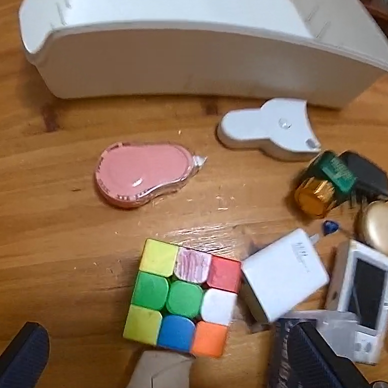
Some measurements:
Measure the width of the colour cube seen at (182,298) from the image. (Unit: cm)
5.3 cm
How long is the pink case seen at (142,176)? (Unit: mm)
69 mm
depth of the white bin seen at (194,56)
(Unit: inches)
7.4 in
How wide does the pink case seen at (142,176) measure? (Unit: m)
0.043 m
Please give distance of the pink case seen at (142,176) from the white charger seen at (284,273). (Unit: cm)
11.6 cm
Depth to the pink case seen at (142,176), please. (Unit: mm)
208 mm
